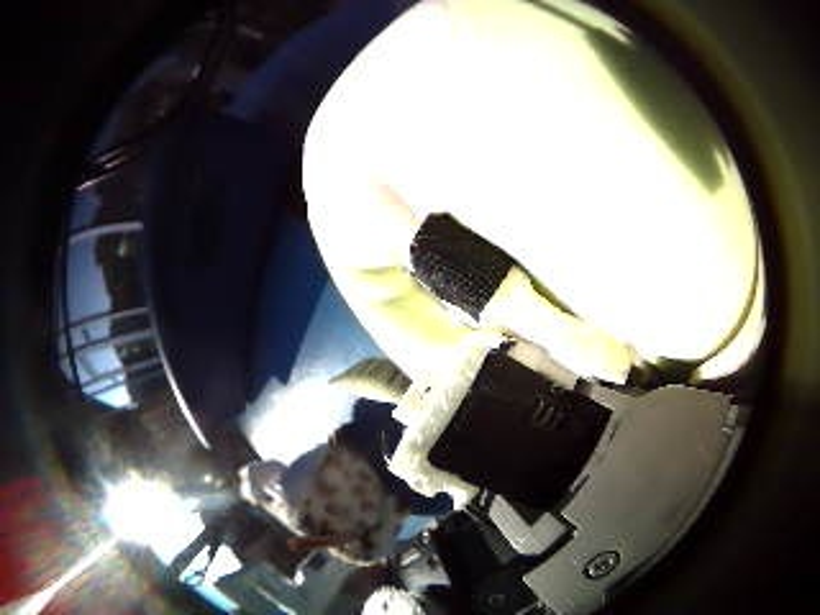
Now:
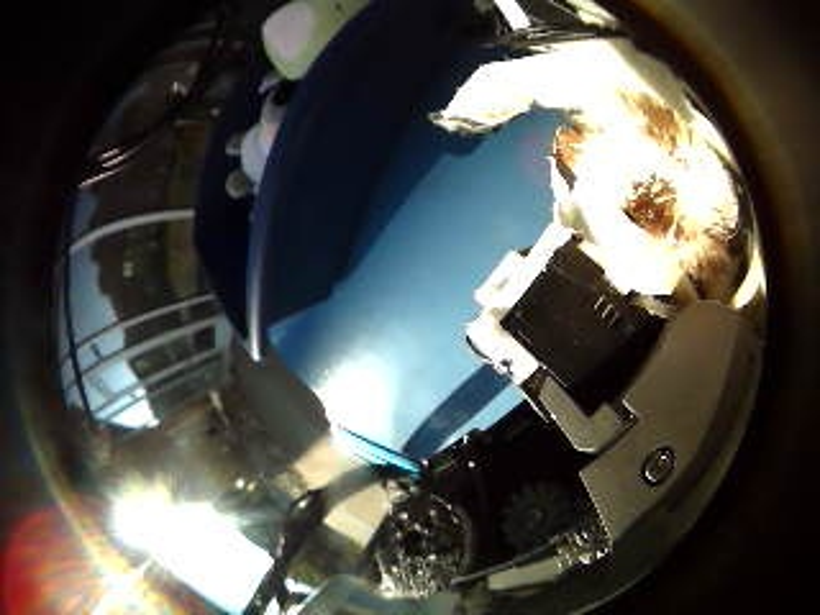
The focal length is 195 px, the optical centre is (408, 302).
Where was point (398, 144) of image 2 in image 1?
[254, 348]
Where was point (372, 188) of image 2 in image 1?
[248, 370]
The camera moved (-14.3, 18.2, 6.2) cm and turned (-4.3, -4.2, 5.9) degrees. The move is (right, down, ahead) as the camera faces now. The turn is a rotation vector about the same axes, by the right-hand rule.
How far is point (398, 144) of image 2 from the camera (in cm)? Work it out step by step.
Same point in image 1: (254, 348)
Lens distortion: too large to triangulate
Depth by eye ≈ 13.2 cm
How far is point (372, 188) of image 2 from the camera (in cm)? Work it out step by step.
Same point in image 1: (248, 370)
Lens distortion: too large to triangulate
Depth by eye ≈ 14.6 cm
